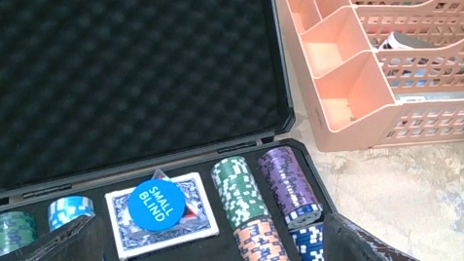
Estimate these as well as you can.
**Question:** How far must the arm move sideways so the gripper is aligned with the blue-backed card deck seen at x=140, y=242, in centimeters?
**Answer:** left 7.3

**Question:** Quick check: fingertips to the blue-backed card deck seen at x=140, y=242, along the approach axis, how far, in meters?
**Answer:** 0.106

